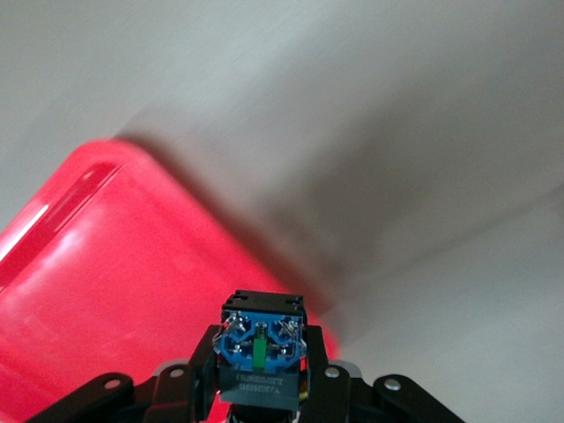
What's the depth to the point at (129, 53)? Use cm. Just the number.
22.6

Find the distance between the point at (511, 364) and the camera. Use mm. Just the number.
320

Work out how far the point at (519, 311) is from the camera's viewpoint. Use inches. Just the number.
11.6

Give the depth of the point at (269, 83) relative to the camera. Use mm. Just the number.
230

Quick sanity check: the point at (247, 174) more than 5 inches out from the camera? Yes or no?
yes

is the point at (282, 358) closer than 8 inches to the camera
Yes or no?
yes

